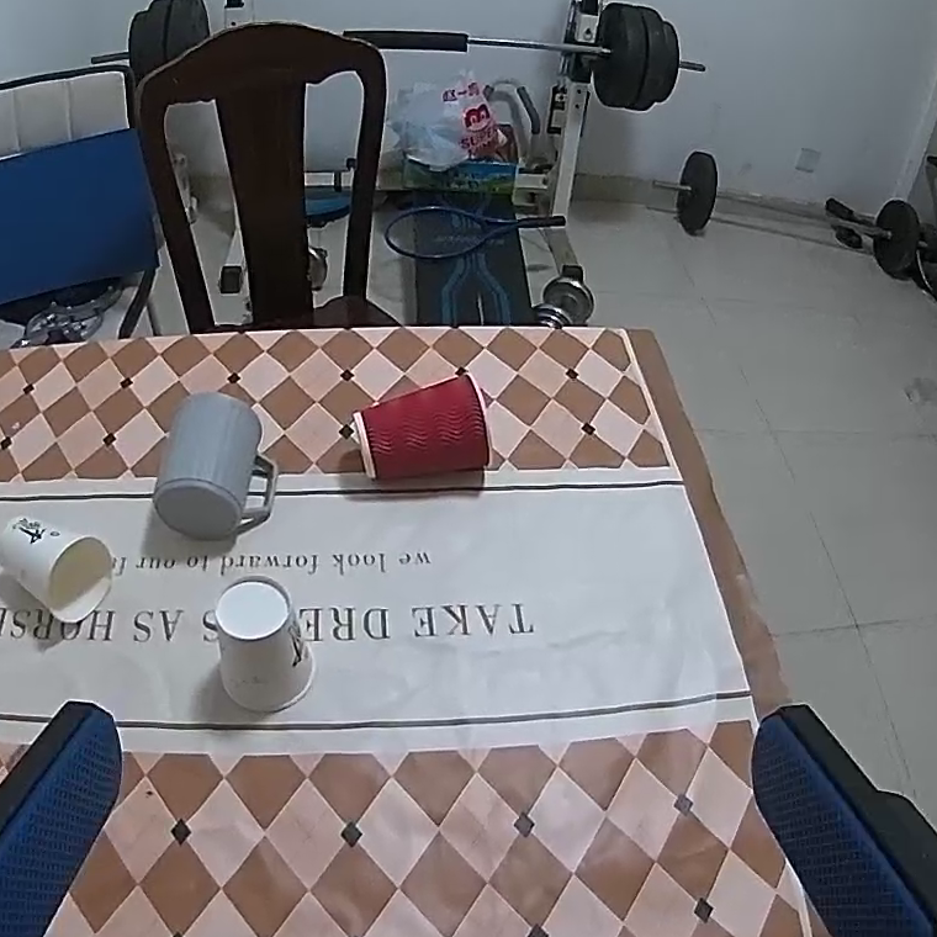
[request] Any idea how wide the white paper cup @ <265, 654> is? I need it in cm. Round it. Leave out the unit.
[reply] 6
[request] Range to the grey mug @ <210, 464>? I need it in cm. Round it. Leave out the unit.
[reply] 59
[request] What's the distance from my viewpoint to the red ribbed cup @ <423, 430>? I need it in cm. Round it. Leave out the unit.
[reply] 64
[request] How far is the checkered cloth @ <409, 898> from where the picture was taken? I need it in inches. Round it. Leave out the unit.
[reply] 18
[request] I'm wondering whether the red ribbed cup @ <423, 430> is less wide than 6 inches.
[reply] yes
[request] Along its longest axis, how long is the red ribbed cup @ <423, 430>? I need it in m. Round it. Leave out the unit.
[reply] 0.11
